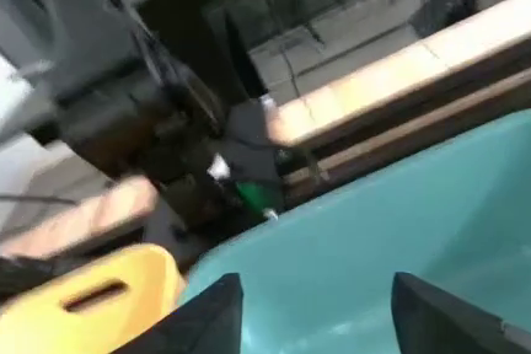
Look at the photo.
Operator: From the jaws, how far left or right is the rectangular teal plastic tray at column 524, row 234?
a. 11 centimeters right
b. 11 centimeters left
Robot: a
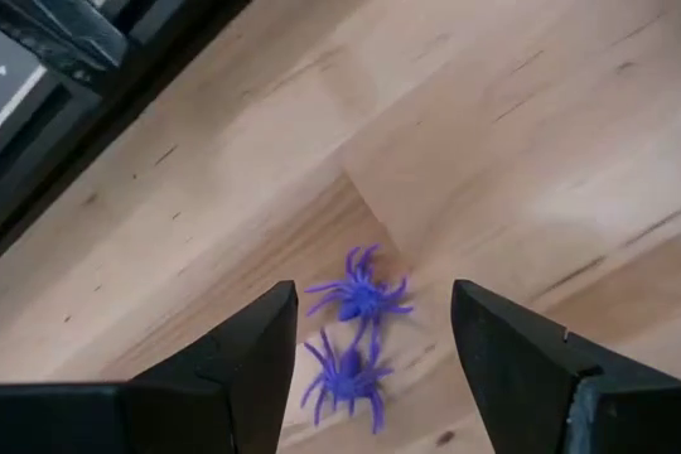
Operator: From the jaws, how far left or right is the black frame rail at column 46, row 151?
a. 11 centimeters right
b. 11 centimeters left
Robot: b
